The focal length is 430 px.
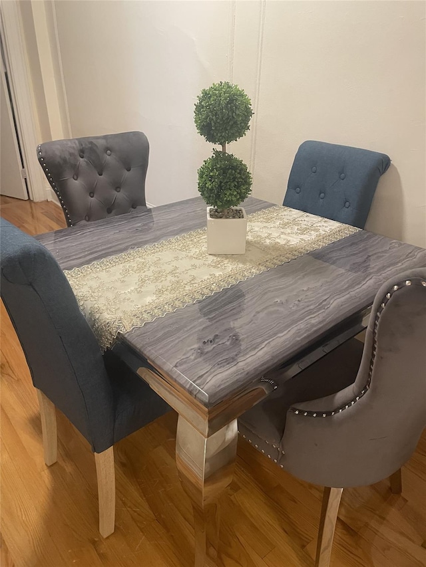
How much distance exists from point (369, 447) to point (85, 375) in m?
0.69

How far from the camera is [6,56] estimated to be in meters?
3.76

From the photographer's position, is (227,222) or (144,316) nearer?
(144,316)

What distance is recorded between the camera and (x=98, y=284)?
119 cm

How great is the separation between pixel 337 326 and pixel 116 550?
965 mm

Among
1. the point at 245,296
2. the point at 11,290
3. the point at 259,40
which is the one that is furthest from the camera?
the point at 259,40

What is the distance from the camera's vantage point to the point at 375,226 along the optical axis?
6.53ft

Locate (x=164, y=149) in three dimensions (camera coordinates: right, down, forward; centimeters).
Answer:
(-35, -95, 304)

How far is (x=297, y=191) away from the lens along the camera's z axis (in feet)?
6.66

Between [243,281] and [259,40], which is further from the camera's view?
[259,40]

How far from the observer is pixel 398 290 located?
2.43ft

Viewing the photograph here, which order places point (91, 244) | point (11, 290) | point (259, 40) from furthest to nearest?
point (259, 40), point (91, 244), point (11, 290)

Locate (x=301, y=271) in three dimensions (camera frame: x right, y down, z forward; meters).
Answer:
(0.27, -0.04, 1.30)

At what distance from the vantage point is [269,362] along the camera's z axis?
918mm

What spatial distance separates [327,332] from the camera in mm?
1052

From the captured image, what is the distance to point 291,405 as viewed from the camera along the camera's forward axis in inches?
45.4

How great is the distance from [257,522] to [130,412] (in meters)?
0.60

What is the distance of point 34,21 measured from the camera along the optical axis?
3615 millimetres

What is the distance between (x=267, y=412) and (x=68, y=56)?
360 cm

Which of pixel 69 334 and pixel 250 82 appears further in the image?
pixel 250 82

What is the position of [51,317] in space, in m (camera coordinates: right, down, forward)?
(-0.35, 0.07, 0.94)

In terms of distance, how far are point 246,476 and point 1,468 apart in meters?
0.90

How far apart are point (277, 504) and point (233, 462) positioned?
0.55 metres
